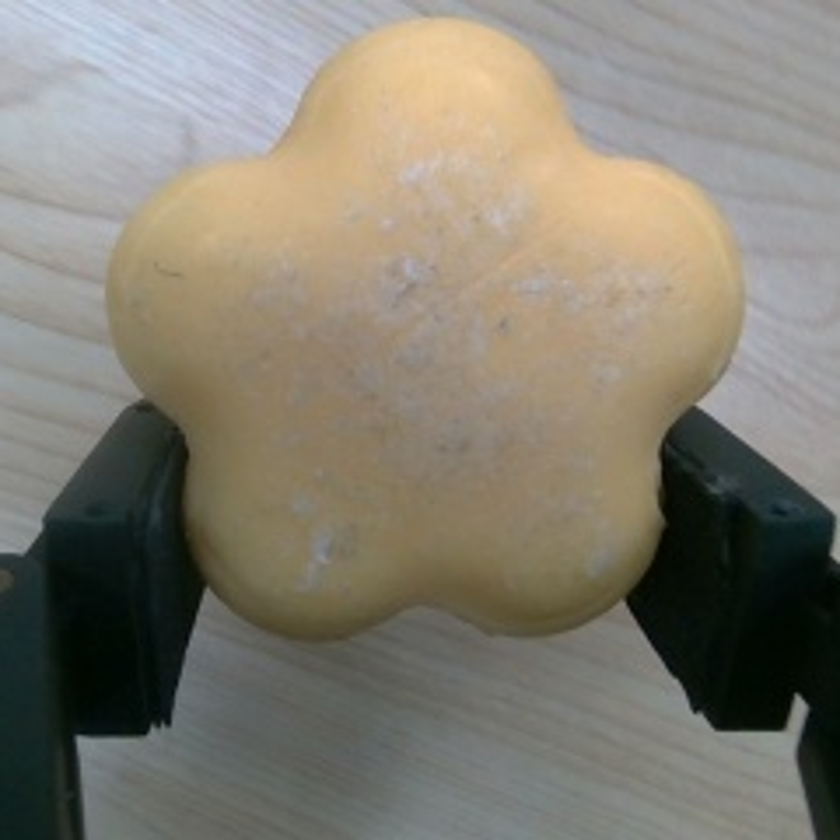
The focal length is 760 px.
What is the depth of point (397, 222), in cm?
6.7
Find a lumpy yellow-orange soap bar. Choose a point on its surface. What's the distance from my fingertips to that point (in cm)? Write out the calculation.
Where the fingertips would meet: pixel (422, 478), depth: about 11.2 cm
Lumpy yellow-orange soap bar: pixel (428, 295), depth: about 6.9 cm
Forward = object depth - fingertip depth = 6.9 - 11.2 = -4.3 cm
Right of the fingertips: about -0.3 cm
Down from the fingertips: about -2.0 cm
Total distance = sqrt(forward^2 + right^2 + down^2) = sqrt((-4.3)^2 + (-0.3)^2 + (-2.0)^2) = 4.8 cm
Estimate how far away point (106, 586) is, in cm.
6.9
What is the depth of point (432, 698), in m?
0.145
